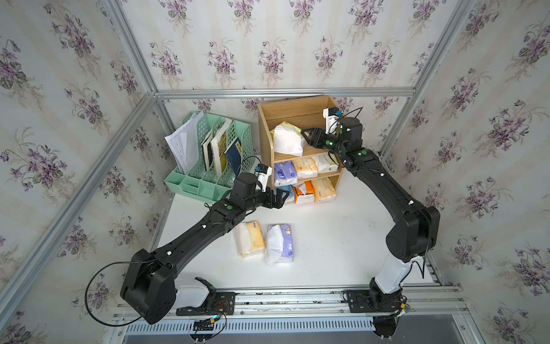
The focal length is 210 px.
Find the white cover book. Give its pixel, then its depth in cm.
(207, 145), 97.4 cm
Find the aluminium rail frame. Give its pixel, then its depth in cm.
(306, 316), 72.8 cm
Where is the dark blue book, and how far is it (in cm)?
(233, 154), 102.2 cm
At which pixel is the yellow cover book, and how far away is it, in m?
(219, 142), 0.914 m
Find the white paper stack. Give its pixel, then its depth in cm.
(184, 143), 93.1 cm
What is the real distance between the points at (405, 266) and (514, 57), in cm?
67.2
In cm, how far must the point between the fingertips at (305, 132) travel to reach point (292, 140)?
7.1
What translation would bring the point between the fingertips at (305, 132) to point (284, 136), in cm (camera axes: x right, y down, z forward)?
-8.4, 2.5, -3.6
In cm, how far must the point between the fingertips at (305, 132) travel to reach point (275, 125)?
11.9
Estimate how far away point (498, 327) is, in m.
0.645
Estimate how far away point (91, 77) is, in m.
0.660
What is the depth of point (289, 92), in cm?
97.3
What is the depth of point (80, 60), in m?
0.622
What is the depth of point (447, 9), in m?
0.750
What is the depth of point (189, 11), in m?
0.749
